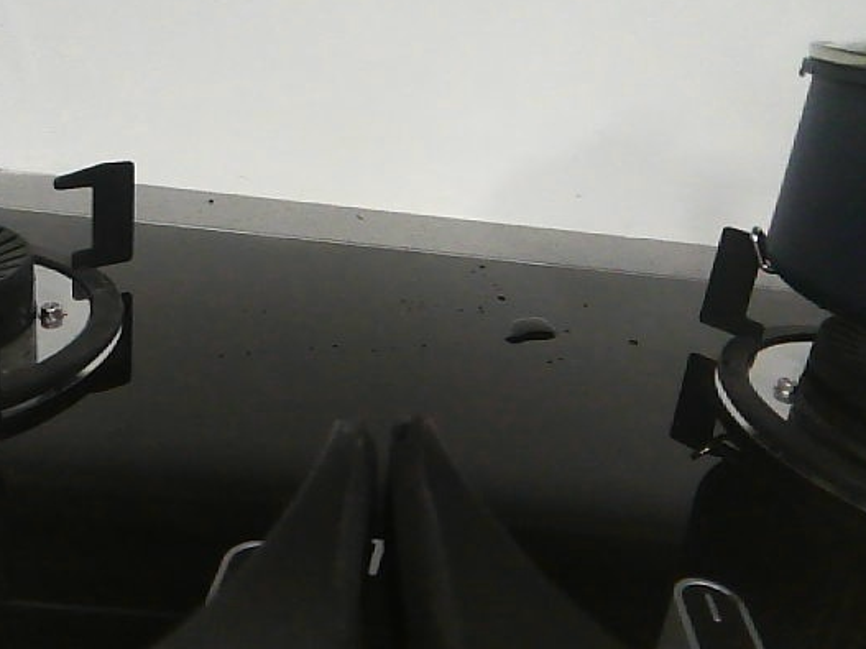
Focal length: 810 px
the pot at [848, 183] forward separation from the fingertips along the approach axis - 18 cm.
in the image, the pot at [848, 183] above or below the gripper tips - Above.
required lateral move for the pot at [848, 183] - Right.
